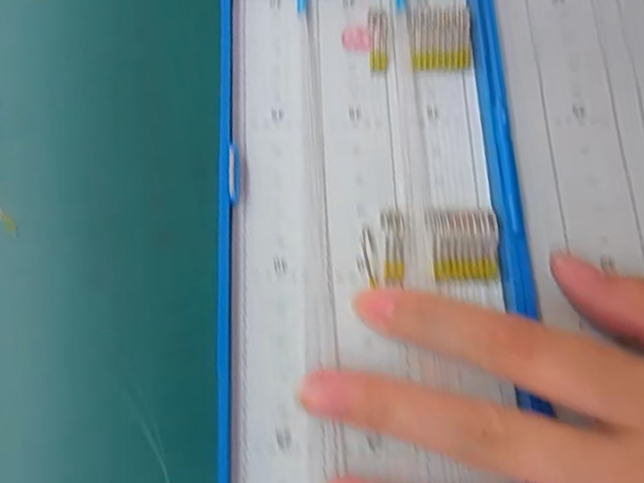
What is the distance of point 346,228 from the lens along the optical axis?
0.195 metres

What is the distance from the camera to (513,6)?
22.6cm

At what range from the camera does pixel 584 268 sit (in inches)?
7.44

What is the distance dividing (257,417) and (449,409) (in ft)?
0.170

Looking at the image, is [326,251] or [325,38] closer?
[326,251]

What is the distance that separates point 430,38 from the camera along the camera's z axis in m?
0.214

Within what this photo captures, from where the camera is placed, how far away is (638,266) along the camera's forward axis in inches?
7.90

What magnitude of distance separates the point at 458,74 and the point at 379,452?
0.406 feet

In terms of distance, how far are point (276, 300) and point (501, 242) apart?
2.75 inches

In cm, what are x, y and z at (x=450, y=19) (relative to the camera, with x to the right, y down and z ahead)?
(4.3, -7.5, 21.5)

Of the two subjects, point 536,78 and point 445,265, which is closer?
point 445,265

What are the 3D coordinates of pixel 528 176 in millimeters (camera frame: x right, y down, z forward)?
(65, -21, 208)

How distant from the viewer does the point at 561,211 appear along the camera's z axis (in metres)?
0.205

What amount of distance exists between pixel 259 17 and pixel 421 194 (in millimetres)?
84

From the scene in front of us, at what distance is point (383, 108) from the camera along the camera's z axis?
8.20 inches

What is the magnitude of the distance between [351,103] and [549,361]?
0.099 m

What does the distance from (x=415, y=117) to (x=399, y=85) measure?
0.012 meters

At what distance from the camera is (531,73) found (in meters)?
0.220

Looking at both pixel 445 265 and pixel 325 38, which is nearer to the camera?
pixel 445 265

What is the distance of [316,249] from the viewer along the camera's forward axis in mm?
193

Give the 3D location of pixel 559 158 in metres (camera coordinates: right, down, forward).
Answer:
(0.075, -0.027, 0.211)
